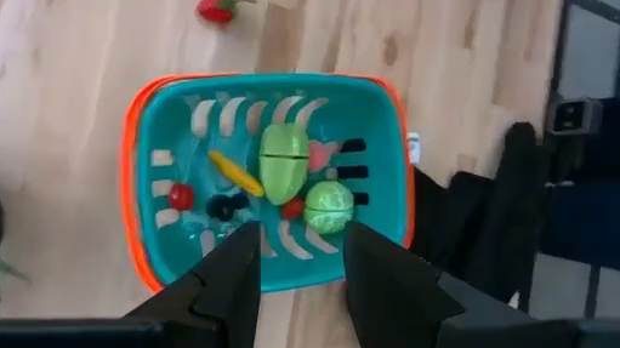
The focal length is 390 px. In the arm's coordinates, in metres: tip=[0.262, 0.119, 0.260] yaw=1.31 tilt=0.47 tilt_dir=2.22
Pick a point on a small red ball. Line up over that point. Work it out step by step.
Small red ball: pixel (180, 194)
Going straight down, the gripper lands at: (197, 199)
Error right in the image ≈ -0.017 m
Error up in the image ≈ 0.005 m
Image right, in the arm's axes = (cos(yaw), sin(yaw)) = (cos(1.31), sin(1.31)) = (0.258, 0.966)
Image up, in the arm's axes = (-sin(yaw), cos(yaw)) = (-0.966, 0.258)
Move = error right × image right + error up × image up = -0.017 × (0.258, 0.966) + 0.005 × (-0.966, 0.258) = (-0.009, -0.015) m
New position = tip + move = (0.262, 0.119) + (-0.009, -0.015) = (0.253, 0.104) m
Distance to move = √((-0.009)² + (-0.015)²) = 0.017 m
Lined up before the move (within 0.02 m)? 0.017 < 0.02, so yes
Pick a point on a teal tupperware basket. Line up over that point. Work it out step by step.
Teal tupperware basket: pixel (195, 114)
Going straight down, the gripper lands at: (197, 199)
Error right in the image ≈ -0.001 m
Error up in the image ≈ 0.079 m
Image right, in the arm's axes = (cos(yaw), sin(yaw)) = (cos(1.31), sin(1.31)) = (0.258, 0.966)
Image up, in the arm's axes = (-sin(yaw), cos(yaw)) = (-0.966, 0.258)
Move = error right × image right + error up × image up = -0.001 × (0.258, 0.966) + 0.079 × (-0.966, 0.258) = (-0.077, 0.019) m
New position = tip + move = (0.262, 0.119) + (-0.077, 0.019) = (0.185, 0.138) m
Distance to move = √((-0.077)² + 0.019²) = 0.079 m
Lined up before the move (within 0.02 m)? 0.079 ≥ 0.02, so no
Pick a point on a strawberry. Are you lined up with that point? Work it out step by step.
Strawberry: pixel (217, 5)
Going straight down, the gripper lands at: (197, 199)
Error right in the image ≈ 0.015 m
Error up in the image ≈ 0.176 m
Image right, in the arm's axes = (cos(yaw), sin(yaw)) = (cos(1.31), sin(1.31)) = (0.258, 0.966)
Image up, in the arm's axes = (-sin(yaw), cos(yaw)) = (-0.966, 0.258)
Move = error right × image right + error up × image up = 0.015 × (0.258, 0.966) + 0.176 × (-0.966, 0.258) = (-0.166, 0.060) m
New position = tip + move = (0.262, 0.119) + (-0.166, 0.060) = (0.096, 0.179) m
Distance to move = √((-0.166)² + 0.060²) = 0.177 m
Lined up (within 0.02 m)? 0.177 ≥ 0.02, so no
